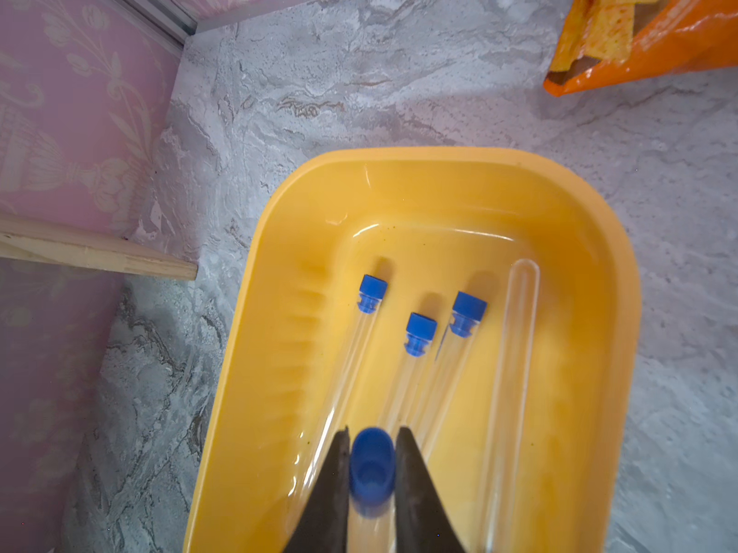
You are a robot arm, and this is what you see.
The spot at pixel (691, 250) sits 13.4 cm from the camera.
Measured from the camera, the spot at pixel (105, 428) is 33.9 cm away.
Of the spot at pixel (10, 354) and the spot at pixel (450, 94), the one sitting further away is the spot at pixel (10, 354).
